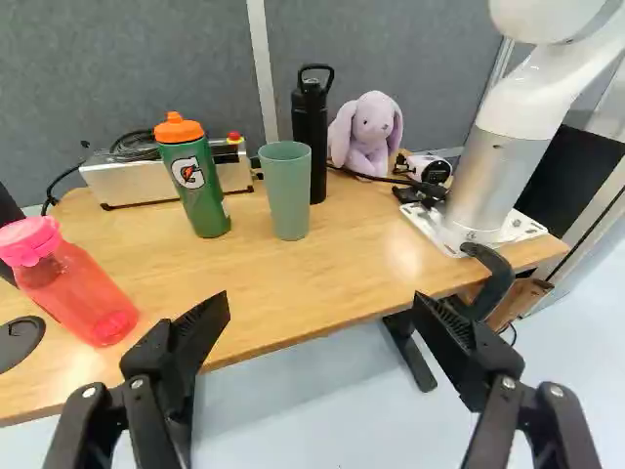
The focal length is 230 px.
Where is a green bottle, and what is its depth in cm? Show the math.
Location: (200, 208)
Endpoints: (172, 112), (214, 237)
Size in pixels = sqrt((214 - 172)^2 + (237 - 112)^2) = 132 px
Real size: about 21.8 cm
Distance from the camera = focal length * real size / size in pixels = 230 * 21.8 / 132 = 38.0 cm
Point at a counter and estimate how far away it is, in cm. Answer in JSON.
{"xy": [254, 288], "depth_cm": 37.5}
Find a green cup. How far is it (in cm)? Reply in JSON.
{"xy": [288, 196], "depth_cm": 39.2}
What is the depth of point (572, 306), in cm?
111.7
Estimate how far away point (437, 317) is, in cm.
14.3
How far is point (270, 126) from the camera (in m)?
0.67
